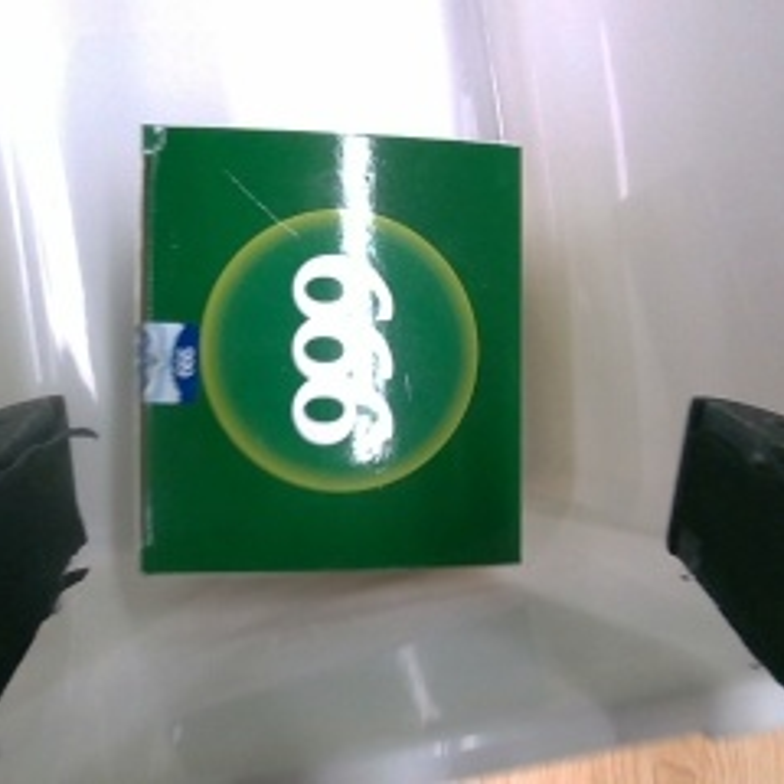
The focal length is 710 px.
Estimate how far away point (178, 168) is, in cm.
13.7
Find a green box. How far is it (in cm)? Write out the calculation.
Position in the image: (328, 341)
Edges: (329, 135), (329, 566)
Span in pixels = 566 − 135 = 431 px
Physical span ≈ 8.5 cm
Depth = focal length × physical span / span in pixels = 710 × 8.5 / 431 = 14.0 cm
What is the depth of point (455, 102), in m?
0.219
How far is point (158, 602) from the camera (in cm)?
20.6
